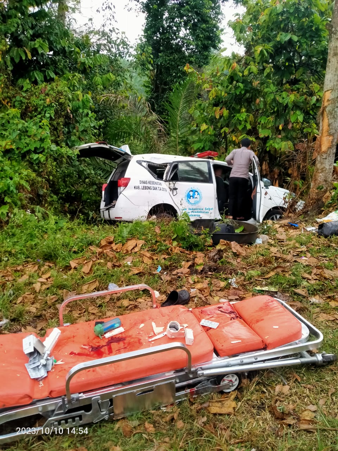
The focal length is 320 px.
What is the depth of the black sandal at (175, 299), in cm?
359.8
